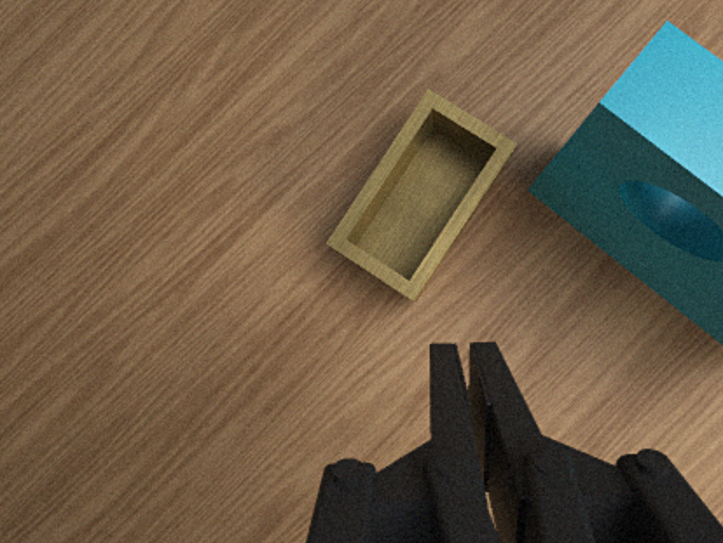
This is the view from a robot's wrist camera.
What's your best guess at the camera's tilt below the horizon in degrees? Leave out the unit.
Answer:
82
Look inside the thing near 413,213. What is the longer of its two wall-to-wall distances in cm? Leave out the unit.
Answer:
8
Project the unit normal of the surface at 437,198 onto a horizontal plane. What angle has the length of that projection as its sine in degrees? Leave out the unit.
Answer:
0
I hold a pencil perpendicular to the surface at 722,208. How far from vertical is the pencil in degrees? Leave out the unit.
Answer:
89
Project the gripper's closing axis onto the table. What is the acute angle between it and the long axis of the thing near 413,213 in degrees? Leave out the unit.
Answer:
55
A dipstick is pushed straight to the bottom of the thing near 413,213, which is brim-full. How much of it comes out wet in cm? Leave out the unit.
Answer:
4
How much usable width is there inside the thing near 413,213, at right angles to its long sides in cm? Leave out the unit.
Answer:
4
